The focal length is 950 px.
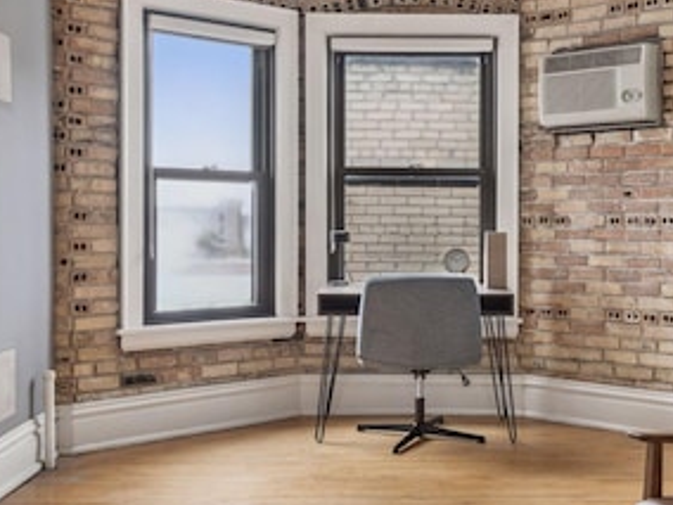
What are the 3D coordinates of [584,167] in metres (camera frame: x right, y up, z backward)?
(1.37, 0.47, -5.12)

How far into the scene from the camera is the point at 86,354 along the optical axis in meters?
4.84

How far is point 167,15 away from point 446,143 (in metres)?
1.68

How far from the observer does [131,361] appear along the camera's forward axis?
5.00 meters

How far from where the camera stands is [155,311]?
201 inches

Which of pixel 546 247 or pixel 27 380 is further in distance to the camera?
pixel 546 247

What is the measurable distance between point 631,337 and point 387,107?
192 cm

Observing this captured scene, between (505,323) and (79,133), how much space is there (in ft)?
8.06

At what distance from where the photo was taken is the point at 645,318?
16.0 feet

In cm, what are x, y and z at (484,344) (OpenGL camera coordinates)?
(85, -53, -538)

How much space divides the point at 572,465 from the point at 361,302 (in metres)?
1.31

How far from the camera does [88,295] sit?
15.9 ft

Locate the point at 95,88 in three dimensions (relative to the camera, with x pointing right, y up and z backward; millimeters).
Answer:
(-1165, 804, -4856)

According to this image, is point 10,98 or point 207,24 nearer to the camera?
point 10,98

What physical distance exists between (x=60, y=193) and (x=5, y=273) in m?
0.66

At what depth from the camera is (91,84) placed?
4.84 metres

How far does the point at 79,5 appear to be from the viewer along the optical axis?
480 cm

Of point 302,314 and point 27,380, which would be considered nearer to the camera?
point 27,380

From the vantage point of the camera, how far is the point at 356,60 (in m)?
5.56

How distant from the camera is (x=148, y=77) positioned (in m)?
5.13

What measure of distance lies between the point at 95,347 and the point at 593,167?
2746 mm
